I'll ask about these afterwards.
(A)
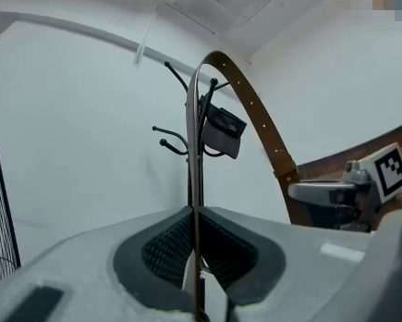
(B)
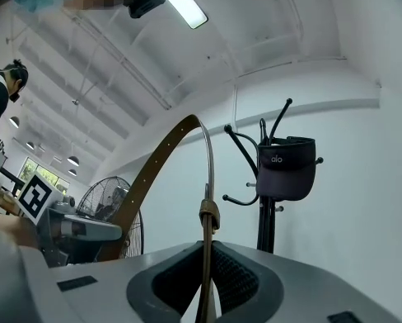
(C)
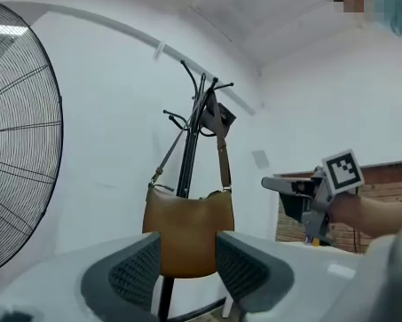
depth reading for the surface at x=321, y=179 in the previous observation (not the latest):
0.469 meters
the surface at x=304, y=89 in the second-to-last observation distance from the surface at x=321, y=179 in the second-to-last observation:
0.828 meters
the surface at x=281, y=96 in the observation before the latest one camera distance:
0.913 meters
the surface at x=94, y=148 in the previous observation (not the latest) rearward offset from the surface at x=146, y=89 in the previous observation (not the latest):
1.975 meters
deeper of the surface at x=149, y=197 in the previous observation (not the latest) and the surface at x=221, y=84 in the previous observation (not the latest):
the surface at x=221, y=84 in the previous observation (not the latest)
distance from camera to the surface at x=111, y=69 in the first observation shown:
0.606 meters
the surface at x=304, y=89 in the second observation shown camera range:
0.811 meters
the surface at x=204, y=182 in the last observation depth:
0.971 meters
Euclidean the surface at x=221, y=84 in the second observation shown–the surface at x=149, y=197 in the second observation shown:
1.844 meters
